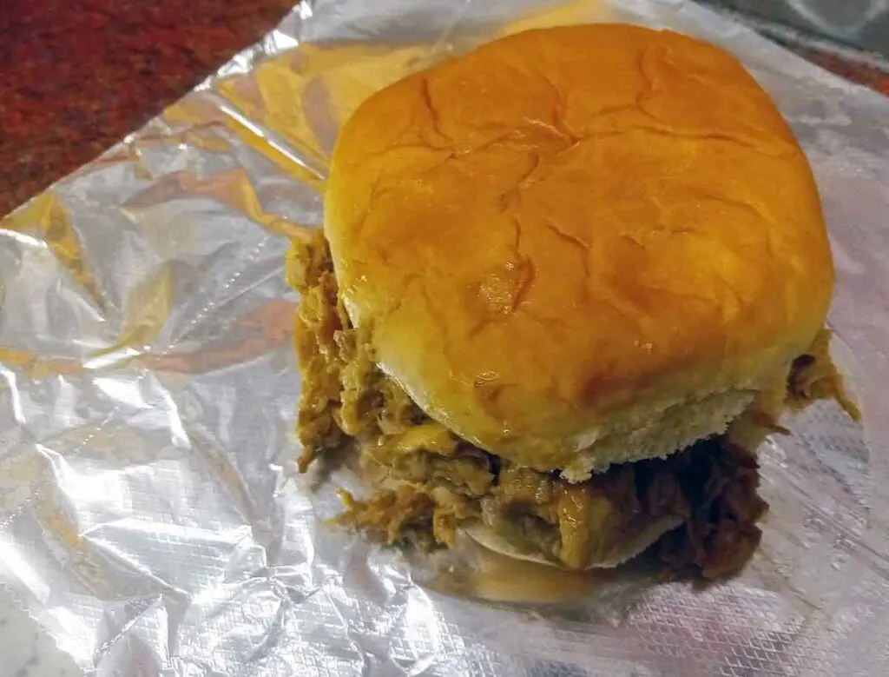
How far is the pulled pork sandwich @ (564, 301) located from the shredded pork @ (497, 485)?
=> 4.4 centimetres
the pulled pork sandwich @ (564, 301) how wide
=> 10.5 centimetres
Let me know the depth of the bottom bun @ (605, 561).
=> 29.9 centimetres
